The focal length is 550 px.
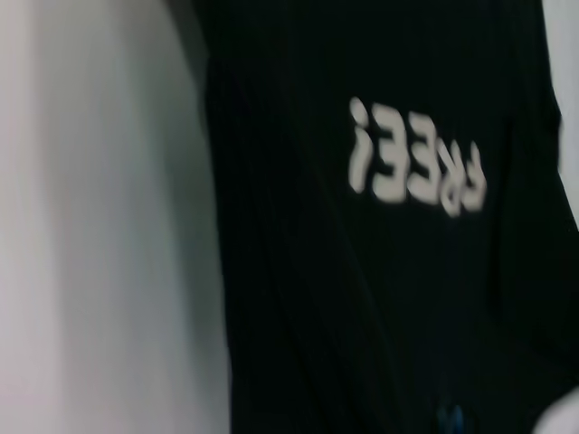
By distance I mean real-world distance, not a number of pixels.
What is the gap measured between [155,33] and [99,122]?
0.04m

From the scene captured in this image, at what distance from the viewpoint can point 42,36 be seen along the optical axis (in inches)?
6.80

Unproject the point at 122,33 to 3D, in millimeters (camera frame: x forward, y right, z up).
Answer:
(194, -56, 66)

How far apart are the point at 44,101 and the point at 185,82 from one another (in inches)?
2.29

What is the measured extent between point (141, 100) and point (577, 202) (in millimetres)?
557

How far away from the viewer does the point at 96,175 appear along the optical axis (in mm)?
183

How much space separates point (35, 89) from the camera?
0.559ft

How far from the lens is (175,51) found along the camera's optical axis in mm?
211

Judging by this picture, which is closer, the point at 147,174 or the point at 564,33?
the point at 147,174

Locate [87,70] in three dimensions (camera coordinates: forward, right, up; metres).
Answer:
(0.183, -0.064, 0.049)

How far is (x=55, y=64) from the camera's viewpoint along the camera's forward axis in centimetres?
17.5

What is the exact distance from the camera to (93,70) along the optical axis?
18.5 centimetres

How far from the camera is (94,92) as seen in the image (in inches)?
7.26

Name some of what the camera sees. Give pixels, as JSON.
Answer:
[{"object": "lettering", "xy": [424, 161]}, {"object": "shirt", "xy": [380, 272]}]

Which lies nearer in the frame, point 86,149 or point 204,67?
point 86,149

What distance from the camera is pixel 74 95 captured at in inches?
7.05
